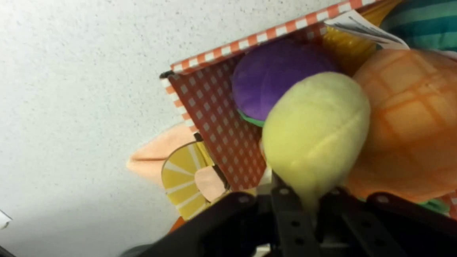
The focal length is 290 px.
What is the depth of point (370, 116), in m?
0.151
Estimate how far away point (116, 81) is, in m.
0.300
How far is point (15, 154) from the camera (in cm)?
39.0
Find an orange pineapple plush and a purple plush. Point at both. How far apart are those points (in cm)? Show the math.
Orange pineapple plush: at (421, 123), depth ~ 14.0 cm
Purple plush: at (270, 79), depth ~ 20.2 cm
Offset in the image plane ~ 7.4 cm
Depth offset = 20.2 - 14.0 = 6.2 cm
Distance = sqrt(offset in the image plane**2 + depth offset**2) = sqrt(7.4**2 + 6.2**2) = 9.7 cm
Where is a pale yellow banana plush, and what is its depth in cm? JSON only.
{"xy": [317, 127], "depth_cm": 13.1}
